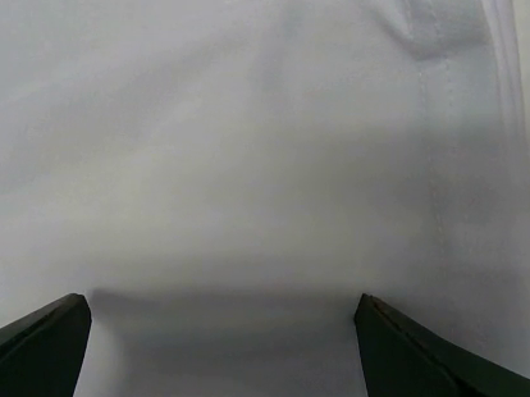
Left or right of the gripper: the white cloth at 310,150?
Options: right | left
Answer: right
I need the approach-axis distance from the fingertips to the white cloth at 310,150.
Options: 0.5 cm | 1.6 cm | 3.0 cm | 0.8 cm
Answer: 3.0 cm
